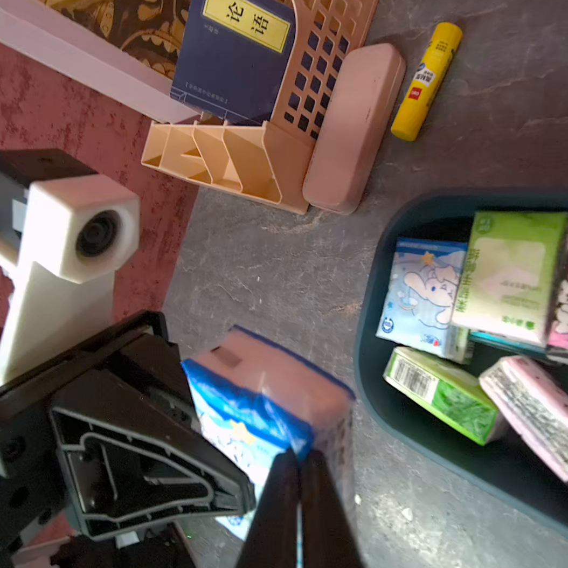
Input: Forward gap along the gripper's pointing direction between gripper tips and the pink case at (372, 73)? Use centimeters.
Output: 35.1 centimeters forward.
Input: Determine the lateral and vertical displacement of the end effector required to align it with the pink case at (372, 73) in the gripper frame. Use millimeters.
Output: Go 75 millimeters right and 87 millimeters up.
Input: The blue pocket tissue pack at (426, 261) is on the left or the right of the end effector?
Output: I'm going with right.
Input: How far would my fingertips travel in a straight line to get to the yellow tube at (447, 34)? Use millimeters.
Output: Roughly 363 millimeters.
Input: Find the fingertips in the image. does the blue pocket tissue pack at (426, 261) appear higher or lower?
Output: The blue pocket tissue pack at (426, 261) is higher in the image.
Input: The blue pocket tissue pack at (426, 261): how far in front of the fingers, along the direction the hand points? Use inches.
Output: About 6.7 inches, forward only.
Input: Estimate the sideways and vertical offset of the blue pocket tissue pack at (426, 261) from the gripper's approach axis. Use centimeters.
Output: Go 9.1 centimeters right and 2.4 centimeters down.
